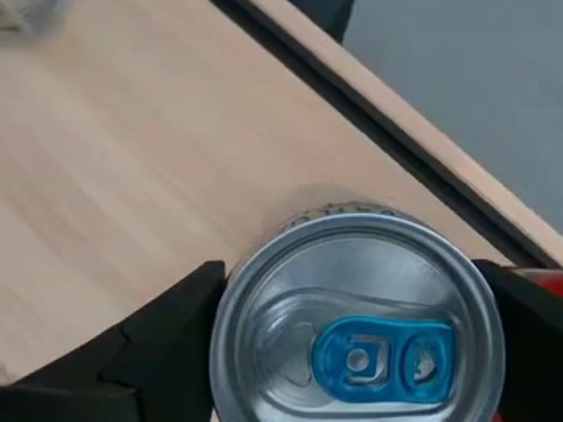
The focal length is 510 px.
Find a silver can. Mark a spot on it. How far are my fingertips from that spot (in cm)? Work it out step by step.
Where the fingertips would meet: at (356, 280), depth ≈ 10.9 cm
Silver can: at (358, 362), depth ≈ 8.6 cm
Ahead = object depth − fingertip depth = 8.6 − 10.9 = -2.3 cm
Right of the fingertips ≈ -0.2 cm
Down from the fingertips ≈ 1.0 cm
Total distance = √(ahead² + right² + down²) = √((-2.3)² + (-0.2)² + 1.0²) = 2.5 cm
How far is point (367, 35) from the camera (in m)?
1.179
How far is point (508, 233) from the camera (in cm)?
29.0
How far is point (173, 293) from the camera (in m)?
0.088
